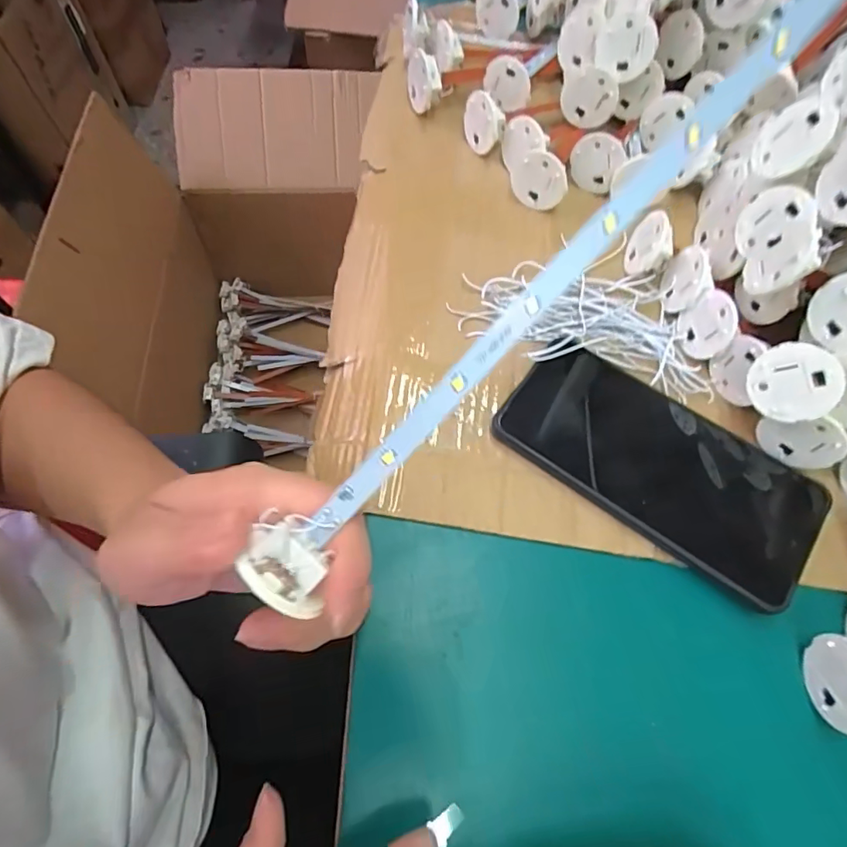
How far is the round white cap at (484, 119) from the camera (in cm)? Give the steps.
Endpoints: (484, 90), (484, 156)
Physical size ≈ 4.7 cm
Size in pixels = 156 - 90 = 66 px
Focal length ≈ 510 px
Distance from the camera = focal length * physical size / size in pixels = 510 * 4.7 / 66 = 36.3 cm
